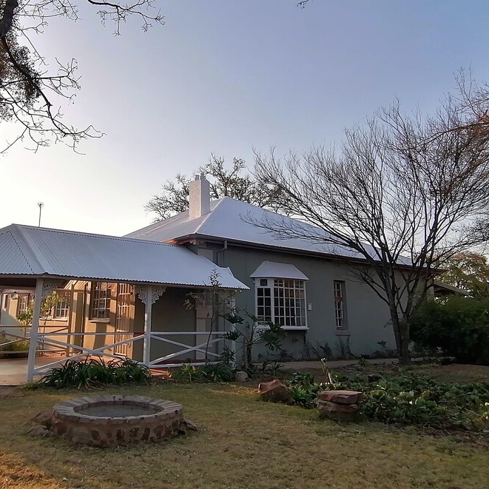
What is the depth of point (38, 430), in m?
5.71
